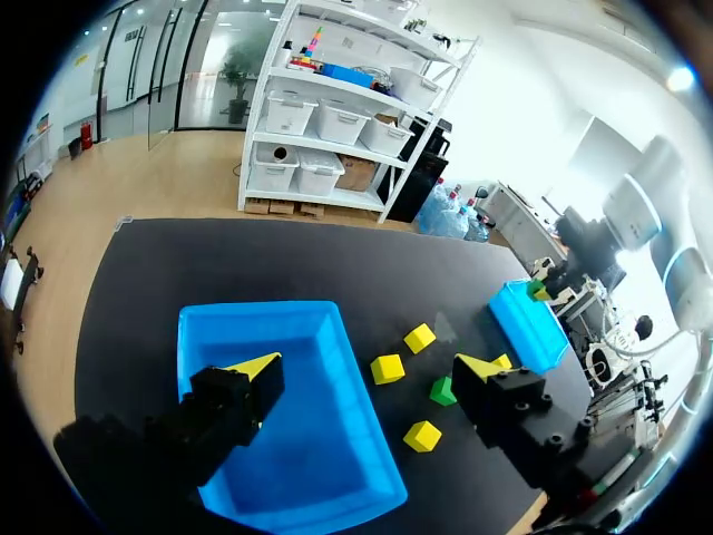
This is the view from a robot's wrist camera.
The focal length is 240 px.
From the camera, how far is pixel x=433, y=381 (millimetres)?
Approximately 314 mm.
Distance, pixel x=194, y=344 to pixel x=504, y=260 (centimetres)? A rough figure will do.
86 cm or so.
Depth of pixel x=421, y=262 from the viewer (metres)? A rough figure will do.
Depth: 0.50 m.
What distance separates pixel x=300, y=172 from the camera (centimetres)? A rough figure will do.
It's about 140 cm away.
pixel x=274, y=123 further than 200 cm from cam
no
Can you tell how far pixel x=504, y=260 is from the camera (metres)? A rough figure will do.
It's 0.72 m away.
